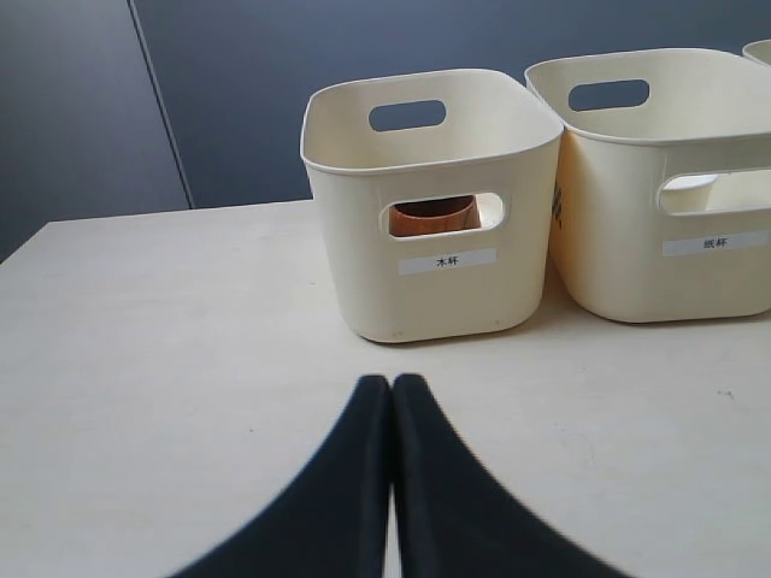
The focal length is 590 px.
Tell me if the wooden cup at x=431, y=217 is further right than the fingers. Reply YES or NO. YES
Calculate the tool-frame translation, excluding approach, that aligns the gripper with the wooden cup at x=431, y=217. right 40 mm, down 70 mm
